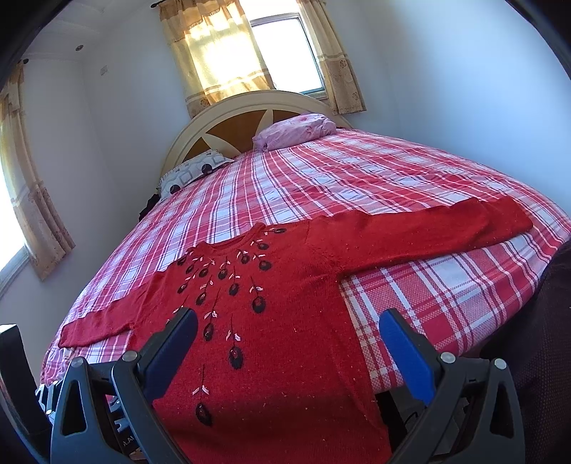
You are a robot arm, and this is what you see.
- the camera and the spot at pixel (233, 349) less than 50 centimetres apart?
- yep
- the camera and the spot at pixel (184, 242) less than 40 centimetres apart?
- nope
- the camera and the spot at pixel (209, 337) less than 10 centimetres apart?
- nope
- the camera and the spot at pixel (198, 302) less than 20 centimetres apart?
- nope
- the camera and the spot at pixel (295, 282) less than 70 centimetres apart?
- yep
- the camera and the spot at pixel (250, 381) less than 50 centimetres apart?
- yep
